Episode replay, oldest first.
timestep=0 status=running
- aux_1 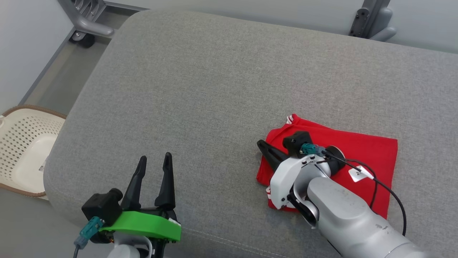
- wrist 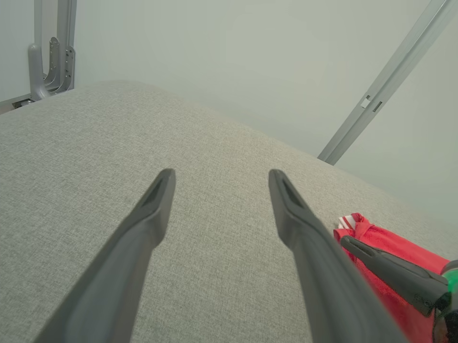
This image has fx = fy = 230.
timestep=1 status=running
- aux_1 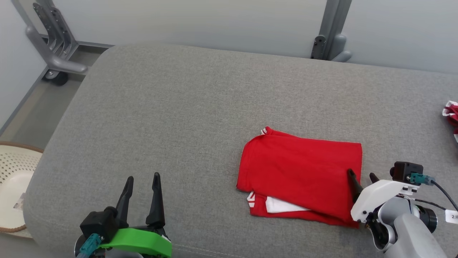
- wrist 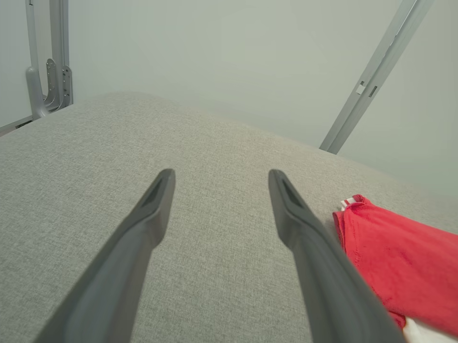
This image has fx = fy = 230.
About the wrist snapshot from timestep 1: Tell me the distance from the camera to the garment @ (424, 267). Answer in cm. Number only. 25.5
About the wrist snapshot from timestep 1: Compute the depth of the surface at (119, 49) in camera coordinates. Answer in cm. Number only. 66.8
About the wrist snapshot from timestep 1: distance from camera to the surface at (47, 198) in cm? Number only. 20.5
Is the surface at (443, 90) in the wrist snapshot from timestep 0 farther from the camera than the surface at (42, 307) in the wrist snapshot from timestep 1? yes
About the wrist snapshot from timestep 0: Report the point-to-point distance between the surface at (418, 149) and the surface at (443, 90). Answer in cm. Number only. 16.9
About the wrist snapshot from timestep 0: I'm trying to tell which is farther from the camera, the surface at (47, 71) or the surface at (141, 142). surface at (47, 71)
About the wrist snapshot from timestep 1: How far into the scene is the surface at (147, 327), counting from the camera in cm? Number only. 16.0
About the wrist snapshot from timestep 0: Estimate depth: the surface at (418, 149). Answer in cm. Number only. 69.0
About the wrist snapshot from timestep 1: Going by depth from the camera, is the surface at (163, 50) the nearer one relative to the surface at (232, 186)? no
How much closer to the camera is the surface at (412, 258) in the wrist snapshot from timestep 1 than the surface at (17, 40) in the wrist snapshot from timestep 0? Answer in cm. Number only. 26.4
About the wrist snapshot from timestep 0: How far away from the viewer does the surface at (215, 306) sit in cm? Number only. 18.7
